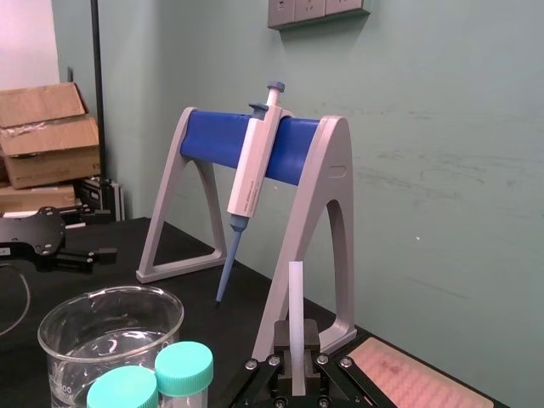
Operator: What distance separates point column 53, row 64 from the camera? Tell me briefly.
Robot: From where the picture was taken, point column 53, row 64 is about 7.3 feet away.
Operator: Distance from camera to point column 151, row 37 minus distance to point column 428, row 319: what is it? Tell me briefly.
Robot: Measured from the camera, point column 151, row 37 sits behind point column 428, row 319 by 2.1 feet.
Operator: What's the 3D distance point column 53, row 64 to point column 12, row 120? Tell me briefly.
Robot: The 3D distance between point column 53, row 64 and point column 12, row 120 comes to 3.2 feet.
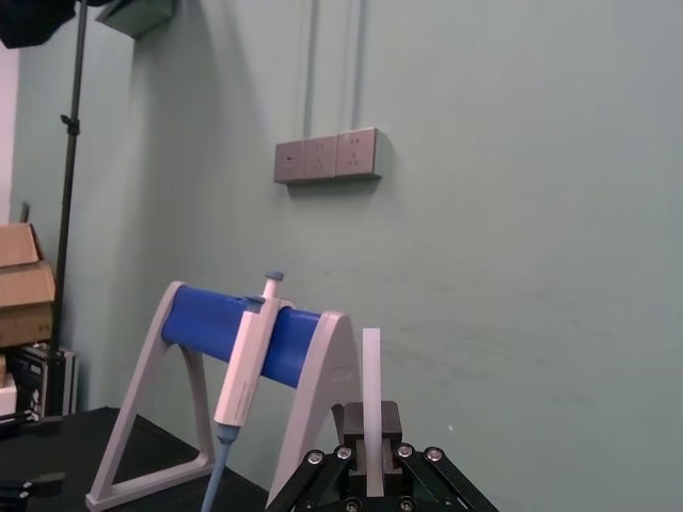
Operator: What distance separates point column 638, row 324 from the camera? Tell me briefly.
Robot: From where the picture was taken, point column 638, row 324 is about 1.8 feet away.
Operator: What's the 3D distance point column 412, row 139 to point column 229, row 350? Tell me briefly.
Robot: The 3D distance between point column 412, row 139 and point column 229, row 350 comes to 1.7 feet.
